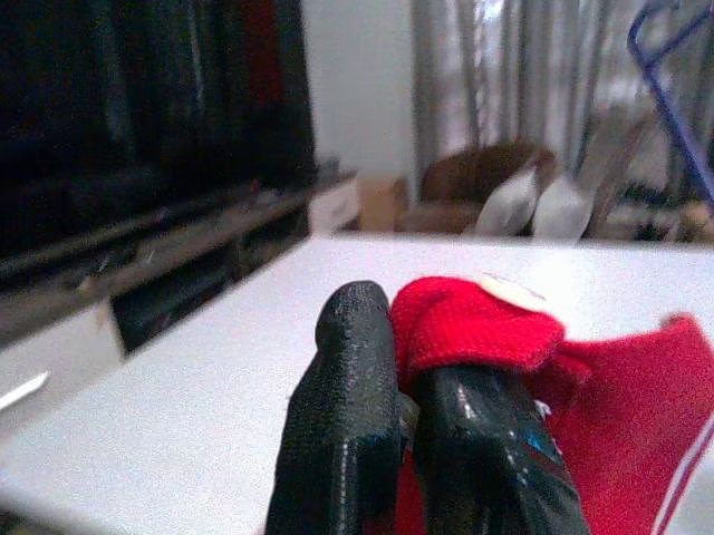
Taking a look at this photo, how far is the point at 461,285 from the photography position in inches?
3.23

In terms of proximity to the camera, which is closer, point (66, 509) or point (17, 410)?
point (66, 509)

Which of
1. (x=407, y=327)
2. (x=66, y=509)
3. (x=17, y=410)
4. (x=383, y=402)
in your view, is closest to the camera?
(x=383, y=402)

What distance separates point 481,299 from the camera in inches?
3.11

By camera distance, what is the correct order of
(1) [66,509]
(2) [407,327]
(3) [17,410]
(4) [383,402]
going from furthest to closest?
(3) [17,410]
(1) [66,509]
(2) [407,327]
(4) [383,402]

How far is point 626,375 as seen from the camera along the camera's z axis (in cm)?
8.2

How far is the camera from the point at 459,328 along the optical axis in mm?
73

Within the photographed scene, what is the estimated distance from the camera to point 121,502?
39.0 cm

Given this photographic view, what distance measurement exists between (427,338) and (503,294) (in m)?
0.02

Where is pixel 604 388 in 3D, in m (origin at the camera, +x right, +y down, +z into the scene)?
(0.044, 0.022, 0.083)

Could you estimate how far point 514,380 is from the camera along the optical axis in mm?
69

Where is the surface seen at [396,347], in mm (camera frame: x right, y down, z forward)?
(6, 14, 80)

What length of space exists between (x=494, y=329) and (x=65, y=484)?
1.598ft

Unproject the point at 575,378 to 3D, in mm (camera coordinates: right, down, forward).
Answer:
(39, 20, 82)

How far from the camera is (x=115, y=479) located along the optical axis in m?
0.41

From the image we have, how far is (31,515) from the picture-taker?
1.281 ft

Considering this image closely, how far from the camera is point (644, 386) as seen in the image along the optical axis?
0.08m

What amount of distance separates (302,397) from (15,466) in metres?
0.53

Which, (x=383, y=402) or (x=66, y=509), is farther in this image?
(x=66, y=509)

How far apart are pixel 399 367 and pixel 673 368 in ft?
0.17

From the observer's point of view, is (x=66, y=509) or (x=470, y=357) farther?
(x=66, y=509)

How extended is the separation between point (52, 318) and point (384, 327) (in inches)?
41.59

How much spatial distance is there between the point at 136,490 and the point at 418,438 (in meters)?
0.43
